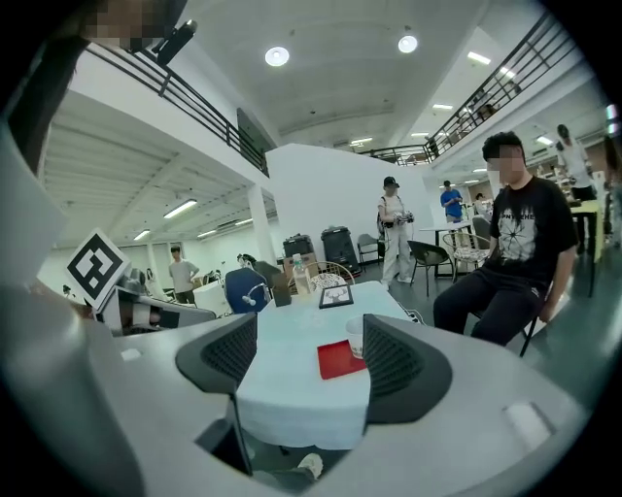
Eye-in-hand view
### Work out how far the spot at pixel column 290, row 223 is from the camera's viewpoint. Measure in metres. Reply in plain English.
Maybe 3.51 m.

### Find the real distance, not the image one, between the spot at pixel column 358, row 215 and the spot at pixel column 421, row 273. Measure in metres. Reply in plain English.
Just about 1.79 m.

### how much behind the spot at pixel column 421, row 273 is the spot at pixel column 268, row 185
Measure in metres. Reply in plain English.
1.58 m more distance.

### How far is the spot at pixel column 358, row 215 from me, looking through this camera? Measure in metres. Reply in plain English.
Its depth is about 3.22 m.

